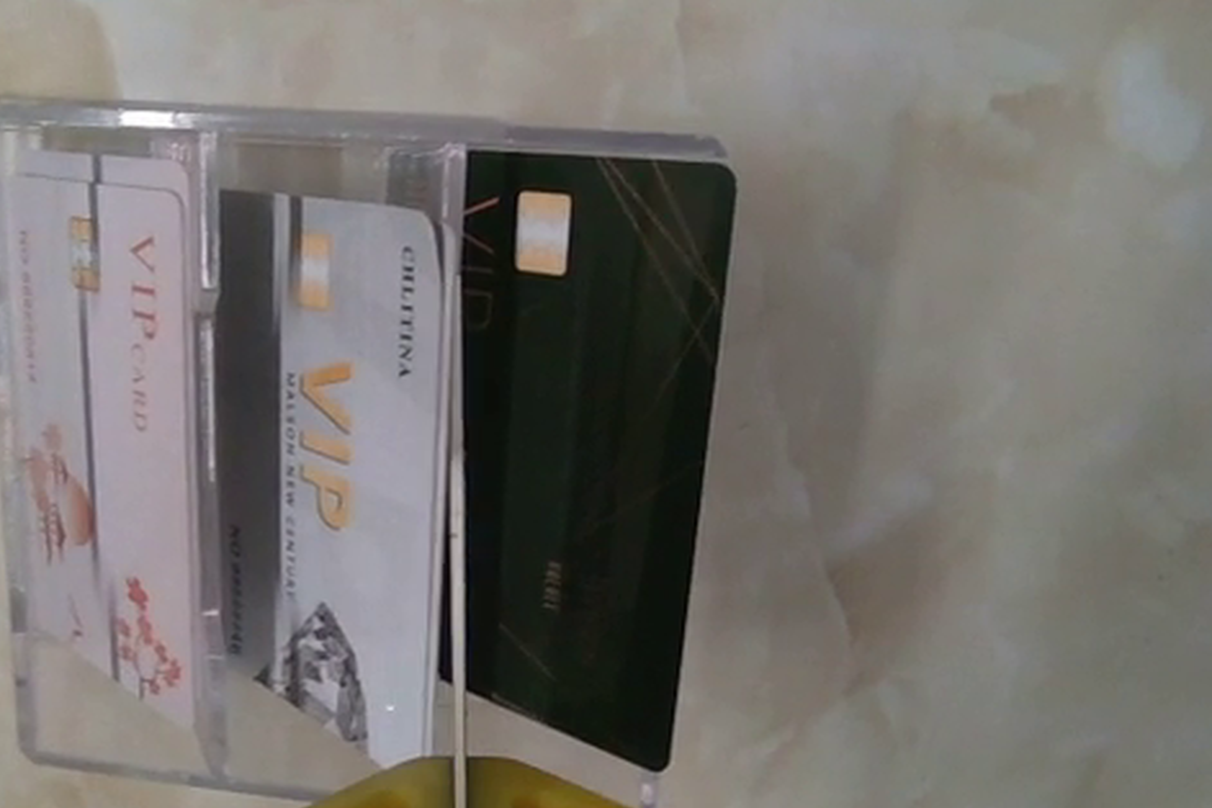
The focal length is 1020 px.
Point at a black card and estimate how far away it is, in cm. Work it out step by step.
Pixel: (587, 472)
Endpoints: (564, 731), (602, 156)
Size in the image = sqrt((602 - 564)^2 + (731 - 156)^2) = 576 px
Actual size ≈ 8.4 cm
Depth = focal length * actual size / size in the image = 1020 * 8.4 / 576 = 14.9 cm
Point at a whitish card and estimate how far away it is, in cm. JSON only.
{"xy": [111, 446], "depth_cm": 16.6}
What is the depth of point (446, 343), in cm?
13.4
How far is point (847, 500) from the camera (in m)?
0.206
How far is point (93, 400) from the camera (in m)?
0.168
